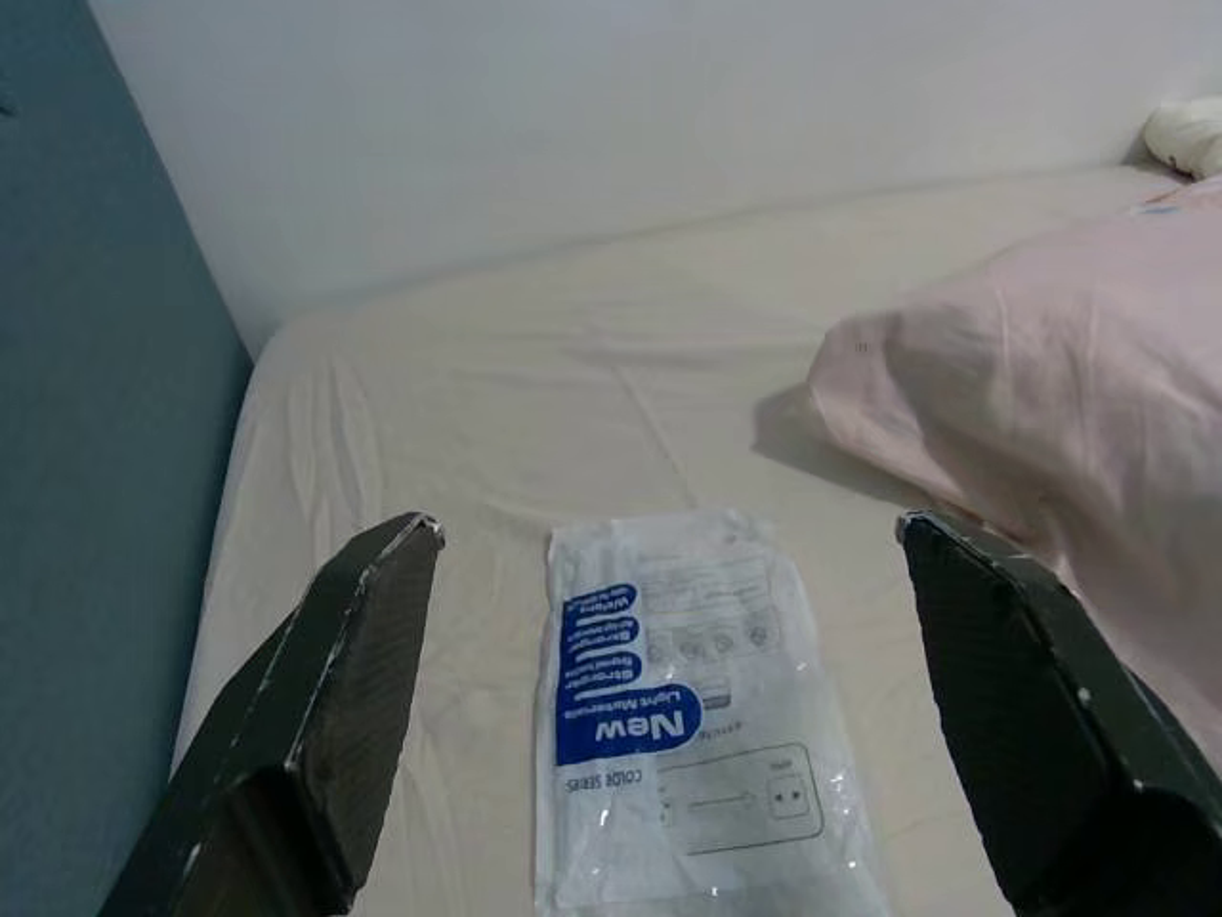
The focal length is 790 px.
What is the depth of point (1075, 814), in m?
0.070
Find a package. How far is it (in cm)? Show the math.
Location: (697, 788)
Edges: (537, 714), (839, 714)
Size in pixels = 839 - 537 = 302 px
True size ≈ 18.4 cm
Depth = focal length * true size / size in pixels = 790 * 18.4 / 302 = 48.1 cm
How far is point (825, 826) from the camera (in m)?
0.412
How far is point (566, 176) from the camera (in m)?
0.856
